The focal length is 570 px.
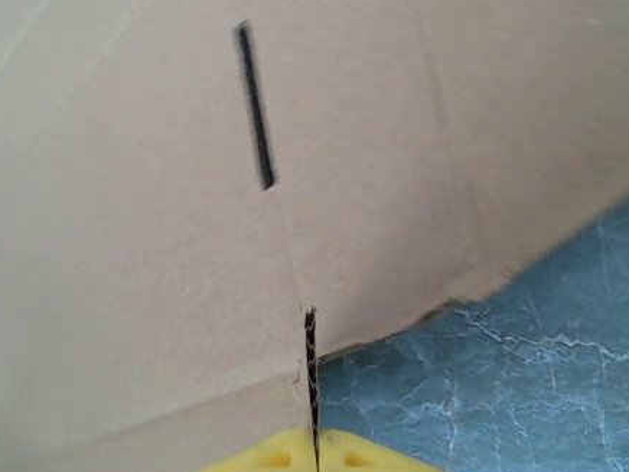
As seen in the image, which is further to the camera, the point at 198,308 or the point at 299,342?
the point at 198,308

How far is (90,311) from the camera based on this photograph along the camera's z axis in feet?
0.81

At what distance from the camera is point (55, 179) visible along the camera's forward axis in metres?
0.26

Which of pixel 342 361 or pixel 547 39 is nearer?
pixel 547 39

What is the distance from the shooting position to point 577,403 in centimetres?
13.2

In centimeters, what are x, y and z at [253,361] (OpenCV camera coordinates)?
(-2.0, 4.2, 18.8)

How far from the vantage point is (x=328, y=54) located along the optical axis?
6.77 inches

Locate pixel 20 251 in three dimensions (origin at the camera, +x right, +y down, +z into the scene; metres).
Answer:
(-0.148, 0.008, 0.284)

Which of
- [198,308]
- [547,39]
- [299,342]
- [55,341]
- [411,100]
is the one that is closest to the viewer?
[547,39]

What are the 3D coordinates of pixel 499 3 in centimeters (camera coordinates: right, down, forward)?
(4.6, -5.8, 14.1)

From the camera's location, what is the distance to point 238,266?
19.3cm

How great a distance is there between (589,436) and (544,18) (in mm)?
100

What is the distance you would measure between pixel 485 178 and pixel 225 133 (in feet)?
0.31

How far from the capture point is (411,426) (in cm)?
16.0

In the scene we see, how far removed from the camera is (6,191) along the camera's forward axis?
0.967ft

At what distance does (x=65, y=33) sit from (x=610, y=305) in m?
0.25

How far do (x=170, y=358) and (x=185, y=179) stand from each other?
6.7 cm

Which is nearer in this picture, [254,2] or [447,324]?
[447,324]

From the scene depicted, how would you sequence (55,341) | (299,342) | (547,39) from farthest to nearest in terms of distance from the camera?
(55,341) > (299,342) > (547,39)

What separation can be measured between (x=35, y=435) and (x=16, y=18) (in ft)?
0.69

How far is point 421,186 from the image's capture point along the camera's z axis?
0.505 ft

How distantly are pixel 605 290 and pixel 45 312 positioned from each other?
0.793 ft

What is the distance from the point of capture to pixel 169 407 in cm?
21.3
